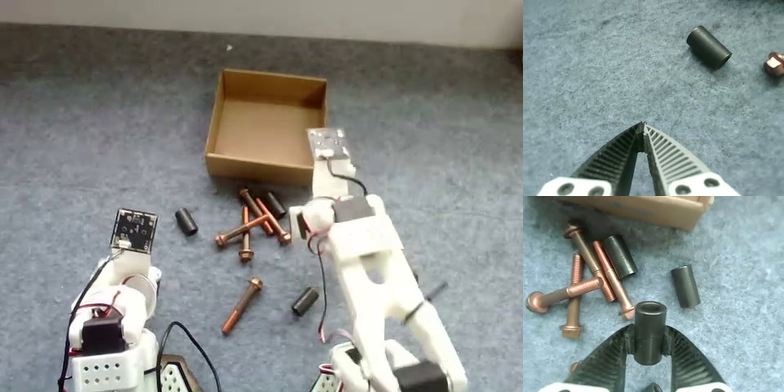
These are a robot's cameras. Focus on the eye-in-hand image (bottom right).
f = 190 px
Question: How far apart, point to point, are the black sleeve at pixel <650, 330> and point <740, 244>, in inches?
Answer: From the black sleeve at pixel <650, 330> to point <740, 244> it is 4.4 inches.

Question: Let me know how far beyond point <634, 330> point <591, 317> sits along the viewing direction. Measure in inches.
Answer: Depth-wise, point <591, 317> exceeds point <634, 330> by 2.5 inches.

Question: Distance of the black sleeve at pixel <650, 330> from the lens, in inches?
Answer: The z-distance from the camera to the black sleeve at pixel <650, 330> is 4.2 inches.

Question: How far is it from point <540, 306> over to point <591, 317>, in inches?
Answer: In the real scene, point <540, 306> and point <591, 317> are separated by 1.7 inches, point to point.

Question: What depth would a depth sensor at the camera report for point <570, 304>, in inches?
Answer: The distance between the camera and point <570, 304> comes out to 6.6 inches.

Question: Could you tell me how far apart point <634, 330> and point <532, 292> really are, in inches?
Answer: Measured point to point, point <634, 330> and point <532, 292> are 4.8 inches apart.

